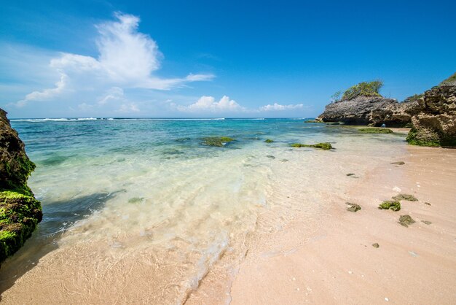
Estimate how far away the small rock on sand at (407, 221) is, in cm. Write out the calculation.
Edges: (398, 221), (415, 221)
Physical size ≈ 38.7 cm
Apparent size = 415 - 398 = 17 px
Focal length ≈ 180 px
Depth = focal length × physical size / apparent size = 180 × 38.7 / 17 = 409.8 cm
